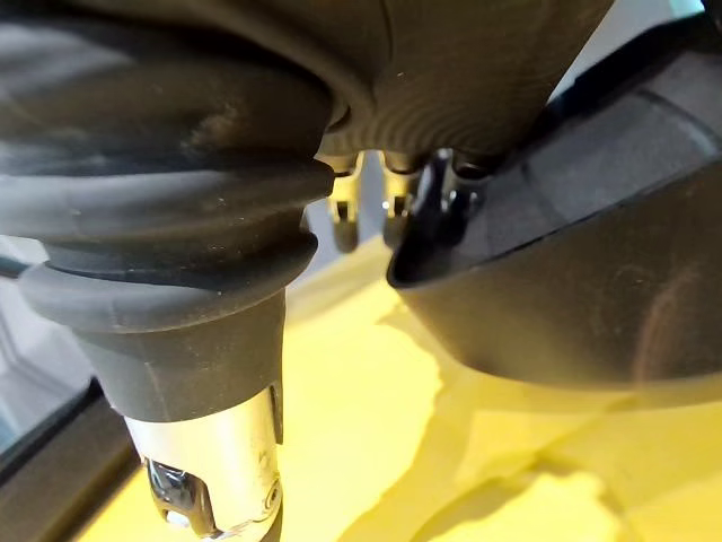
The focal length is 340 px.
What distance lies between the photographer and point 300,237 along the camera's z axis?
0.072 meters

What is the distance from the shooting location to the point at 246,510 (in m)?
0.085

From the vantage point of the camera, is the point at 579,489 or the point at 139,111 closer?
the point at 139,111

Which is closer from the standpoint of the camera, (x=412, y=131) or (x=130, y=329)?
(x=130, y=329)

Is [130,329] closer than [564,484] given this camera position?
Yes

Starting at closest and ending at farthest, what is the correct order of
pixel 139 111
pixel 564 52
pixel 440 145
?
pixel 139 111, pixel 564 52, pixel 440 145

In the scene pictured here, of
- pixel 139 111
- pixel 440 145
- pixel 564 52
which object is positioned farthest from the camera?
pixel 440 145

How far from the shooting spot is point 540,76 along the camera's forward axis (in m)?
0.074

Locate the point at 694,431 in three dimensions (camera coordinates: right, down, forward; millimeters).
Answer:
(107, 46, 104)

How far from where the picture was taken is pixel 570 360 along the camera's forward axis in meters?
0.112

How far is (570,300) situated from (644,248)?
0.084 ft

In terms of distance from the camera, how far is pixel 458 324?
0.374 ft

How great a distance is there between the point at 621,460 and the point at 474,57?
125mm

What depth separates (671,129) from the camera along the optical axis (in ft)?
0.521

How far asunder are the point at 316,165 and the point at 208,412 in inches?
2.25

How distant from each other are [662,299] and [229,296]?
10.7 centimetres

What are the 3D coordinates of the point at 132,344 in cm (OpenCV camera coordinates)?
(-4.0, 1.1, 6.3)

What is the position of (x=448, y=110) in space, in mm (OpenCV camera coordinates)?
(23, -41, 81)

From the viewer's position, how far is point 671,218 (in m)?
0.068

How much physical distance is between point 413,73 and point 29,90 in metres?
0.060

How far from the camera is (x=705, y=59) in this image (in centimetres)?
16.2

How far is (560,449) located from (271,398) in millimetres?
103

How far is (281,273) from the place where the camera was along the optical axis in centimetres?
6.5
